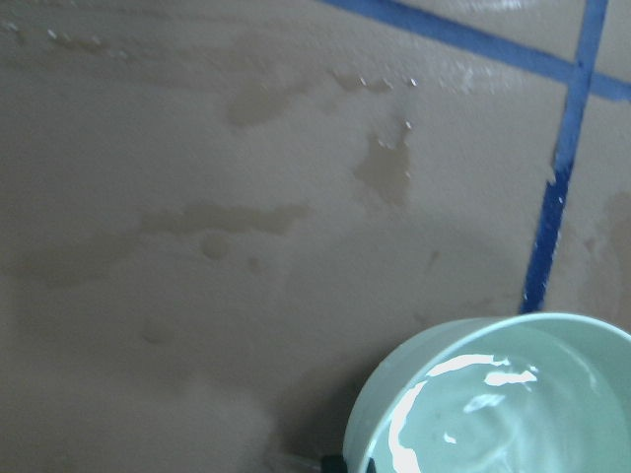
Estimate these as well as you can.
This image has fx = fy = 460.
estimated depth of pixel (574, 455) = 18.6 centimeters
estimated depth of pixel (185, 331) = 17.3 centimeters
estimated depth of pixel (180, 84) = 17.3 centimeters
